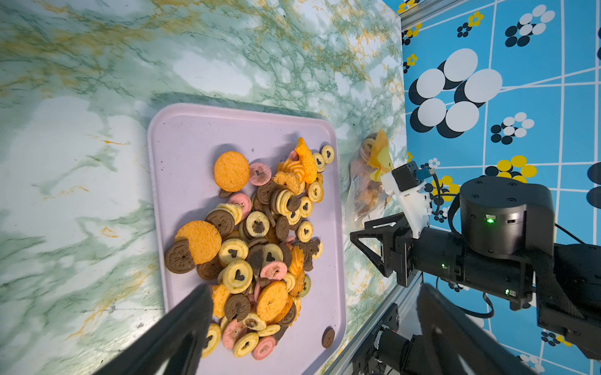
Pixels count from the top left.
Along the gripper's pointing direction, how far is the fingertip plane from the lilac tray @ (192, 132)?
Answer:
Something like 157 millimetres.
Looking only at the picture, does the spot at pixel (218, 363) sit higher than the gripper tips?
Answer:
No.
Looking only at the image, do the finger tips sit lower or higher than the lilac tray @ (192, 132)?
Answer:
In the image, the finger tips appear lower than the lilac tray @ (192, 132).
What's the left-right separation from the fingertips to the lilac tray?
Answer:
125 millimetres left to line up with the lilac tray.
